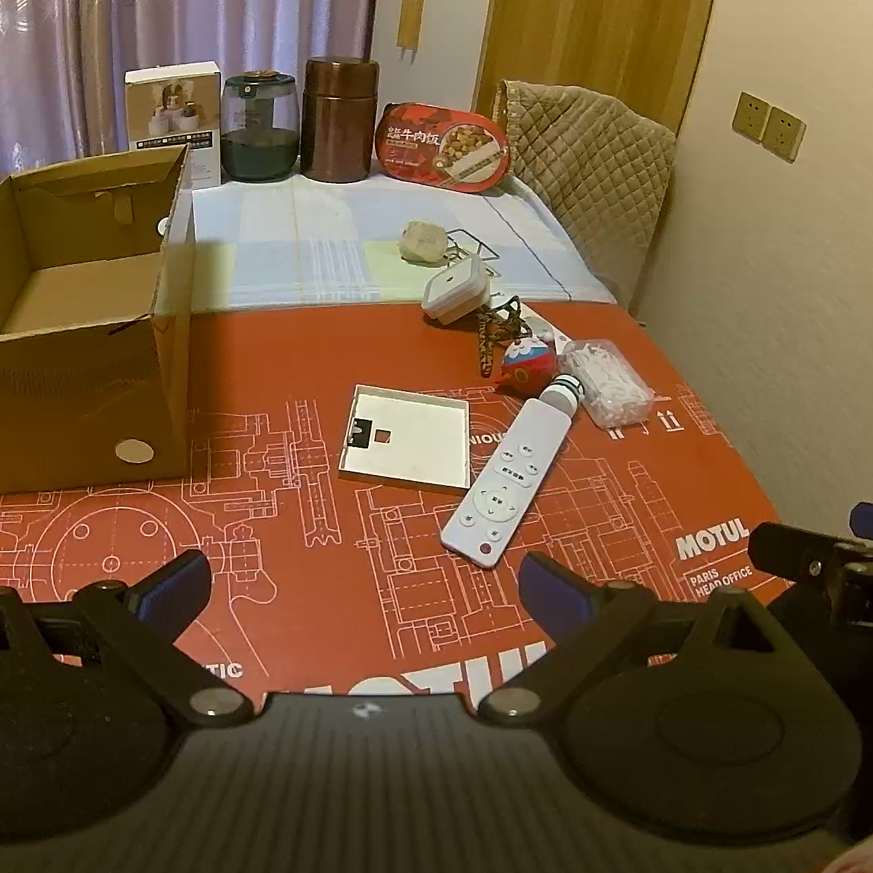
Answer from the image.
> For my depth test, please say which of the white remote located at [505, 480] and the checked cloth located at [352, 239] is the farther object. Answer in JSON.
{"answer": "checked cloth"}
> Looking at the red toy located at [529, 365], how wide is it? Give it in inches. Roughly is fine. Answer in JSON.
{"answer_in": 2}
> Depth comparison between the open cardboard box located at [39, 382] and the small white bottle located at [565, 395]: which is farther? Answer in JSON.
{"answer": "small white bottle"}
